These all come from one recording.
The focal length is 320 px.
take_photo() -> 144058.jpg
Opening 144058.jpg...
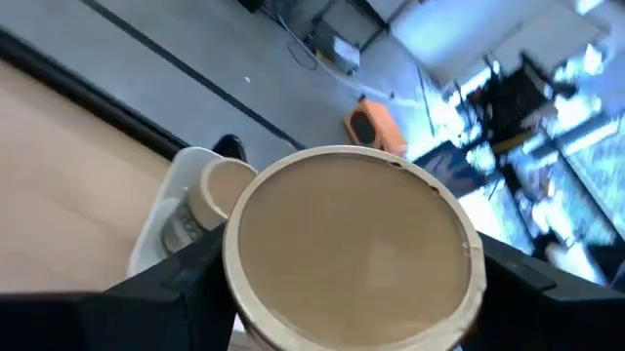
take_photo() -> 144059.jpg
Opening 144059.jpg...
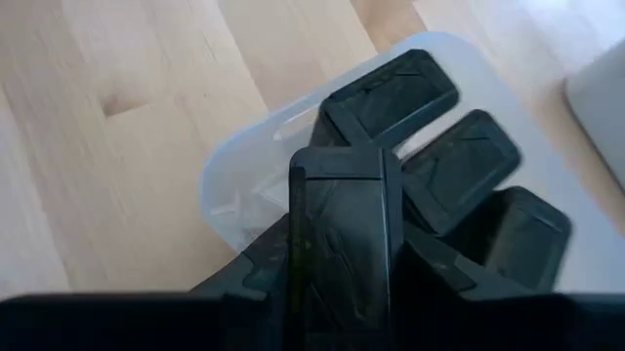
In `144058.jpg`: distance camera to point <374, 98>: 295.6 cm.
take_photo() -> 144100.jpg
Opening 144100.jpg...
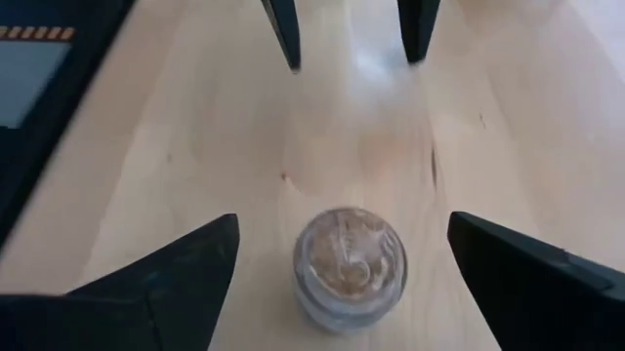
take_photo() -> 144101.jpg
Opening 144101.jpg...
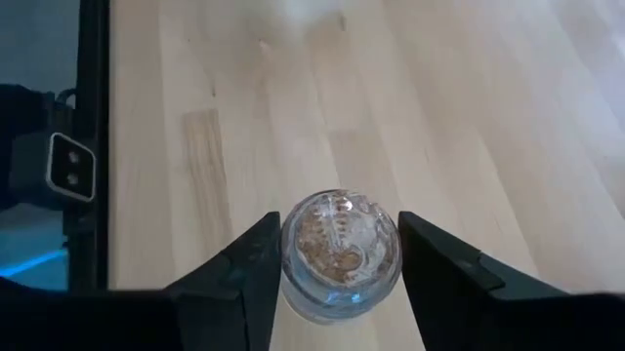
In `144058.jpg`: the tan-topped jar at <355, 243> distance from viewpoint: 8.0 cm.
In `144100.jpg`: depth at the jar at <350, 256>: 10.6 cm.
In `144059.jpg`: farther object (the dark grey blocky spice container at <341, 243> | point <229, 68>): Point <229, 68>.
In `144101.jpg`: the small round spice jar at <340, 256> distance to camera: 8.8 cm.
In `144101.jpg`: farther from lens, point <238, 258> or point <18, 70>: Point <18, 70>.
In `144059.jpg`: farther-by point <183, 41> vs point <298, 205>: 13.6 cm.
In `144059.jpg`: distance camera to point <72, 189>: 18.8 cm.
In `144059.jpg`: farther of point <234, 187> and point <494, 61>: Point <494, 61>.
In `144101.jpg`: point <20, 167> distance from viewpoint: 20.2 cm.
